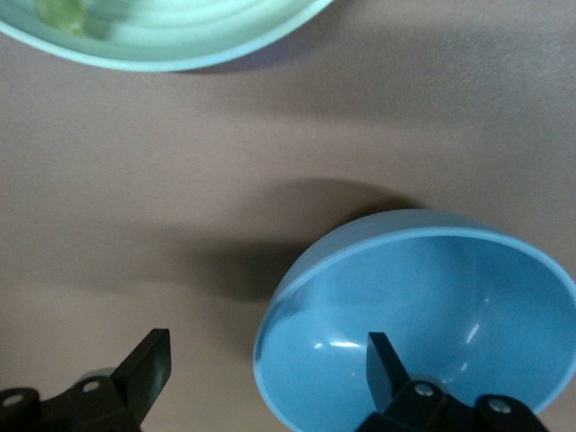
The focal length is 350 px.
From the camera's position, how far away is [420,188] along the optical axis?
0.550ft

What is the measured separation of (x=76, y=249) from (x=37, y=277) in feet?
0.109

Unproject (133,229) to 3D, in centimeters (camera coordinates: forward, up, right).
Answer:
(18.0, -0.5, -8.1)

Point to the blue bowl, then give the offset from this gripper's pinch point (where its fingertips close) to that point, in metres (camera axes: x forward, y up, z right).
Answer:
(423, 315), offset (0.028, 0.009, 0.084)

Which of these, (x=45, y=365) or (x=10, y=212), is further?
(x=45, y=365)

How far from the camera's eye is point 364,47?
0.460 feet

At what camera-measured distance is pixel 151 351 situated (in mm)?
133

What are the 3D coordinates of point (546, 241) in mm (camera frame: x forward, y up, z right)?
(180, -11, 134)

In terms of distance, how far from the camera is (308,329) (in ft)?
0.627

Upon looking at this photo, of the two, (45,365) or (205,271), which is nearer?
(205,271)

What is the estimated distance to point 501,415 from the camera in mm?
92

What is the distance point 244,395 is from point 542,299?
187 millimetres

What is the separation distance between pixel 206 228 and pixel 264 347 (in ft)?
0.220

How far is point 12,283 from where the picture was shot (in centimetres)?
19.7

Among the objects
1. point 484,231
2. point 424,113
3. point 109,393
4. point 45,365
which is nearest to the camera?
point 109,393

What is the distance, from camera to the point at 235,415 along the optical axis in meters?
0.249

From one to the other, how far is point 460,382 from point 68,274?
22.0 cm

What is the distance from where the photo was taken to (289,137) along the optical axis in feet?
0.516
